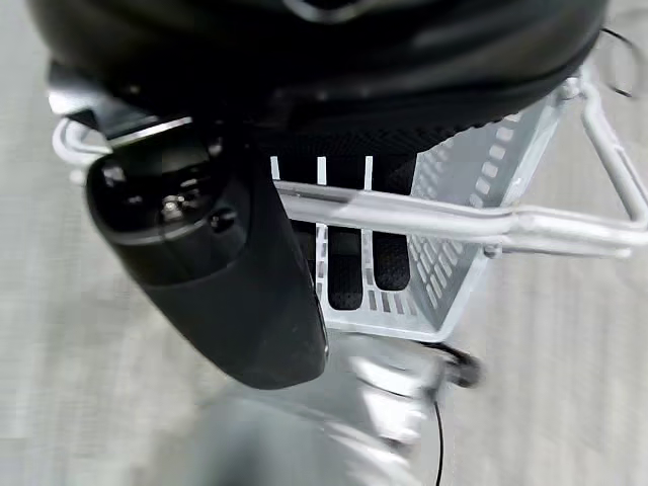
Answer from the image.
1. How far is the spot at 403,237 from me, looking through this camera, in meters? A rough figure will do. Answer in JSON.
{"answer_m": 0.12}
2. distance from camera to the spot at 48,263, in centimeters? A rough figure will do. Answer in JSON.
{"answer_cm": 66}
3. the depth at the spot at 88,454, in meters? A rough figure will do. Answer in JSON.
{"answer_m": 0.61}
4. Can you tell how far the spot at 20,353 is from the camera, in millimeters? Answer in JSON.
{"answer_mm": 629}
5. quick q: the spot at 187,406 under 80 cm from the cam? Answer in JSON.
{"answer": true}
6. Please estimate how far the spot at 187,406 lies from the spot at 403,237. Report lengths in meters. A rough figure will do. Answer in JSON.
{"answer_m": 0.68}
